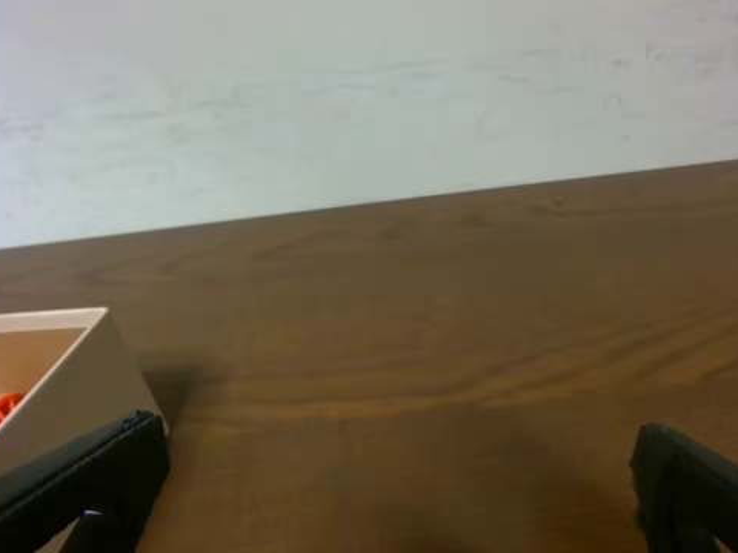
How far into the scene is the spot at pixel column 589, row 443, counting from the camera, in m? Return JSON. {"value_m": 0.279}
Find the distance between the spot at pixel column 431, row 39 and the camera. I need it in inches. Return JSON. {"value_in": 20.6}
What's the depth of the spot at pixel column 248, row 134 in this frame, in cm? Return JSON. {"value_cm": 57.6}
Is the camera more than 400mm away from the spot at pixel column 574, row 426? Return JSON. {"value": false}
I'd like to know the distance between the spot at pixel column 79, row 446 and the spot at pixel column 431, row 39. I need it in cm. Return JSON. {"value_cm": 53.3}
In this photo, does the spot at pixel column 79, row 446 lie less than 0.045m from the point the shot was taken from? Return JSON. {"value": false}
